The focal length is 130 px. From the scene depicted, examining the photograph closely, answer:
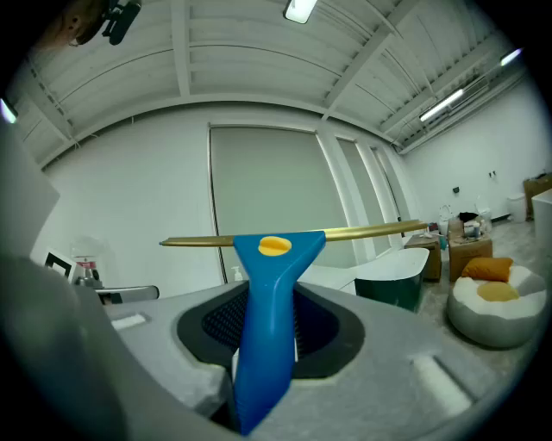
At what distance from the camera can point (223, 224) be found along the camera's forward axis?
1.11m

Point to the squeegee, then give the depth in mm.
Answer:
(266, 301), 86 mm

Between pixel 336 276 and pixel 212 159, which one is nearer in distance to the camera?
pixel 336 276

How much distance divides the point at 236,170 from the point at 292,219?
0.76 meters

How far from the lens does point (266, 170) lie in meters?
1.35

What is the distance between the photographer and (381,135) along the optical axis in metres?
1.98

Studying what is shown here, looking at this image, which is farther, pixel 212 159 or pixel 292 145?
pixel 292 145

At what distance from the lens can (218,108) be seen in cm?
120.4

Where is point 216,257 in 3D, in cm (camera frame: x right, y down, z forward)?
(-45.5, 28.9, 93.2)

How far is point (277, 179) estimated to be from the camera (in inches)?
53.60

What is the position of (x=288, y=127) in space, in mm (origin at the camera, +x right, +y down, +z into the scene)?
(171, -1268, 1576)

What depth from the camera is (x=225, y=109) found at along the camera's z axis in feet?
4.02

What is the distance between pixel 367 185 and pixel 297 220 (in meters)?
1.53

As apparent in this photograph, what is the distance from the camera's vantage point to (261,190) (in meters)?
1.28

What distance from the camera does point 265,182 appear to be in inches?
51.69

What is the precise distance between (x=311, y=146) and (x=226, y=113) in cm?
117.9

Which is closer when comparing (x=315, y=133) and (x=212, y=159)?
(x=212, y=159)

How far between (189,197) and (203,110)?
3.716 ft
